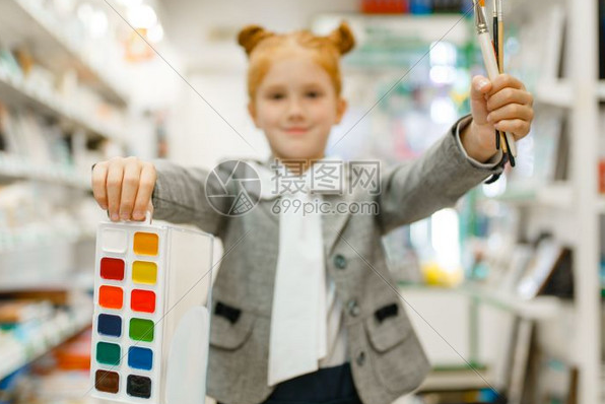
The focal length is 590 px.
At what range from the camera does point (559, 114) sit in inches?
82.8

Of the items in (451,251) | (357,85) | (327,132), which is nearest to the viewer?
(327,132)

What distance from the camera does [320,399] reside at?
983 millimetres

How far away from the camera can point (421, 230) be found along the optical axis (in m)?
3.69

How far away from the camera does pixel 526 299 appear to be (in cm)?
205

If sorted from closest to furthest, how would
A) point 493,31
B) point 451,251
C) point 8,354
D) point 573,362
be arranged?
point 493,31 → point 8,354 → point 573,362 → point 451,251

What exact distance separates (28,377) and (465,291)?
1.81 metres

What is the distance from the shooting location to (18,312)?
1824 mm

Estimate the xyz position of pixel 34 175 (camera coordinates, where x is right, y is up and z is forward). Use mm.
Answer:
(-937, 94, 2045)

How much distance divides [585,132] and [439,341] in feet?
6.22

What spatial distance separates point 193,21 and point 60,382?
63.9 inches

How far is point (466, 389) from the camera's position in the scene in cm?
244

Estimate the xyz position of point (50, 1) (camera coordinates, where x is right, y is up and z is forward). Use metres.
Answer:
(-0.96, 0.76, 2.22)

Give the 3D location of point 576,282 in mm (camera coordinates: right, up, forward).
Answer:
(911, -268, 1993)

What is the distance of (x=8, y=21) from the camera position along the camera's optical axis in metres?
2.07

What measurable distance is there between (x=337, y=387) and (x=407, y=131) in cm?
297

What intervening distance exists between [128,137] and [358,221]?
2194mm

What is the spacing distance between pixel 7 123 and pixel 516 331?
2.08m

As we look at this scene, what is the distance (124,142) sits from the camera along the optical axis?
10.5ft

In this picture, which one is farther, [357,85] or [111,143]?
[111,143]

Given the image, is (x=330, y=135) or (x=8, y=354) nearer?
(x=330, y=135)

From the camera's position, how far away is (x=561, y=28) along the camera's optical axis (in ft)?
6.73

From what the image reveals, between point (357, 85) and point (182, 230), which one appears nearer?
point (182, 230)
